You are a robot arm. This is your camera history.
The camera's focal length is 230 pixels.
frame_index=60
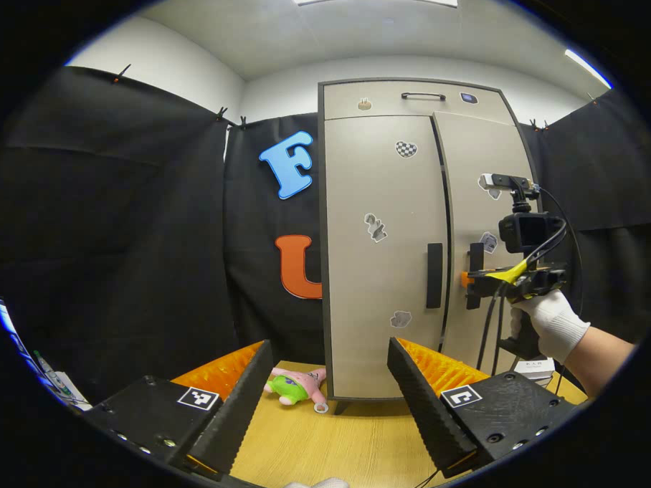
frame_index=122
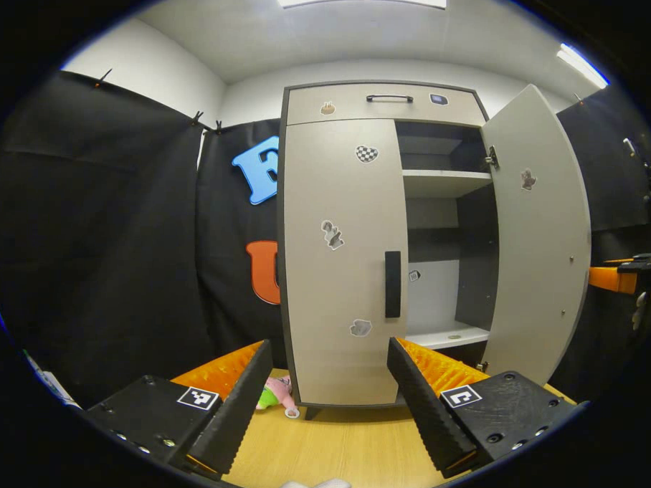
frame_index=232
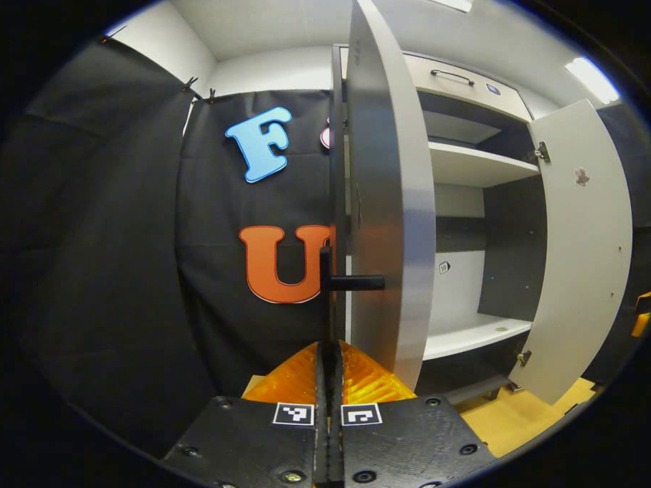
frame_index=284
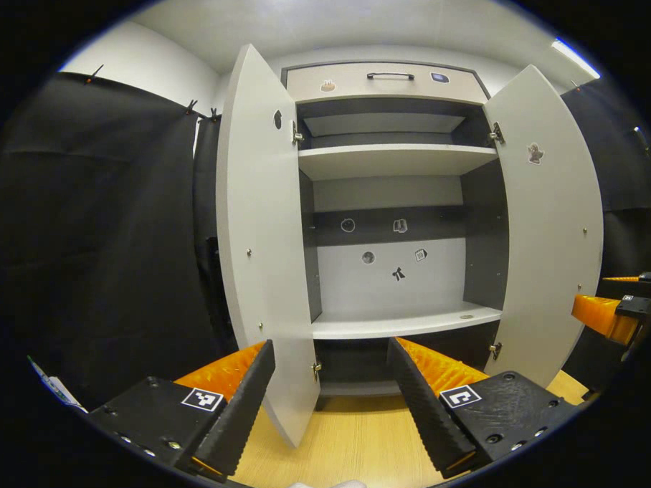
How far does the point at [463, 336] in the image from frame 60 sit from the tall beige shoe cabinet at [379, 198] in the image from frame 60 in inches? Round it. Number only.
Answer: 16
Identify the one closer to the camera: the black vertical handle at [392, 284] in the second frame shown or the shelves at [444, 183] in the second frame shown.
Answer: black vertical handle
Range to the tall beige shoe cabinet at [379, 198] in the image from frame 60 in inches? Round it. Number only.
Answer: 17
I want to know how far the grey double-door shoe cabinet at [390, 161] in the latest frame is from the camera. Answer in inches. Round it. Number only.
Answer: 18
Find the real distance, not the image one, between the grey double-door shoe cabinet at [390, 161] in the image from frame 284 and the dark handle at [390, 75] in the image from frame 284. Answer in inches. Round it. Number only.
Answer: 9
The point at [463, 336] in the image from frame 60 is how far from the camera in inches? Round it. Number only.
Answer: 17
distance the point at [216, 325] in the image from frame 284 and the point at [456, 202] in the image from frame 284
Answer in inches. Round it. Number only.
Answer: 44
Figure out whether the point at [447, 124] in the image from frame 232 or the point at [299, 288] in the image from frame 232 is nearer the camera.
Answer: point at [447, 124] in the image from frame 232
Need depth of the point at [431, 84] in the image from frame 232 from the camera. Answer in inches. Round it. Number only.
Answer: 11
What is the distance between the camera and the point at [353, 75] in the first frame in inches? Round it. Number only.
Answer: 48
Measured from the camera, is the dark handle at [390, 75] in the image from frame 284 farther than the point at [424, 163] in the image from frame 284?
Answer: No
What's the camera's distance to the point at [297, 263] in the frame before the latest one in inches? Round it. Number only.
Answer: 28
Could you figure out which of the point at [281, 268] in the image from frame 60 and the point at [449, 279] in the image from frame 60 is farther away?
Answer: point at [281, 268] in the image from frame 60
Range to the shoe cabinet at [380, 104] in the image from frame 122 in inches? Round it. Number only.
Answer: 17
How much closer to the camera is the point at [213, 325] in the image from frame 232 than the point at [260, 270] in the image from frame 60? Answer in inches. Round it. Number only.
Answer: 12
